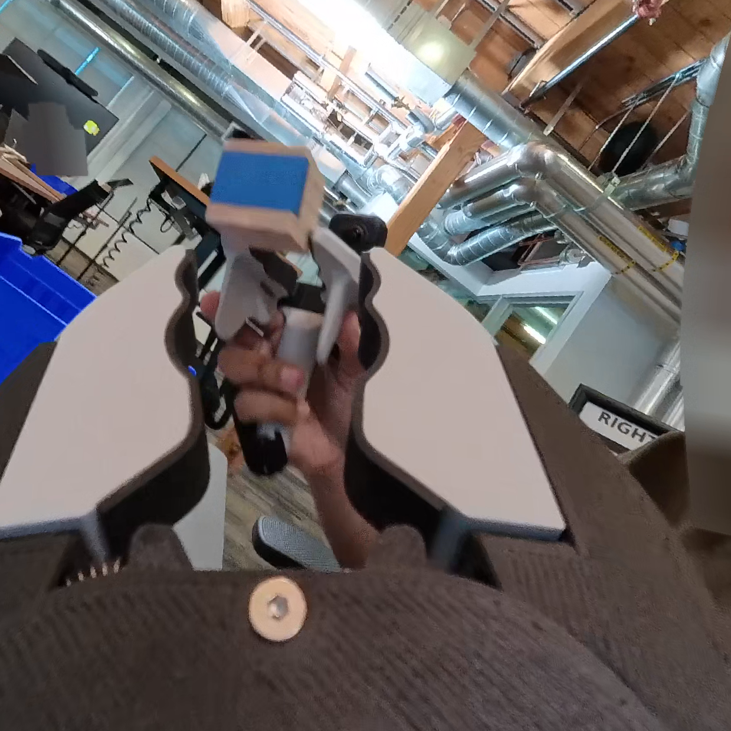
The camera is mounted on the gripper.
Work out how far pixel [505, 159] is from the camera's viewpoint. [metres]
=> 2.739 m
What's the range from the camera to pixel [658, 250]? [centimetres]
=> 276.0 cm
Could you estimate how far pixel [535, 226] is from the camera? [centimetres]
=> 355.5 cm
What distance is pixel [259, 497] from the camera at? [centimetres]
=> 323.1 cm
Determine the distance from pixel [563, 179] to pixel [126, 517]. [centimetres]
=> 293.8 cm
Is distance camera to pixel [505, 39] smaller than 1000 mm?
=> no
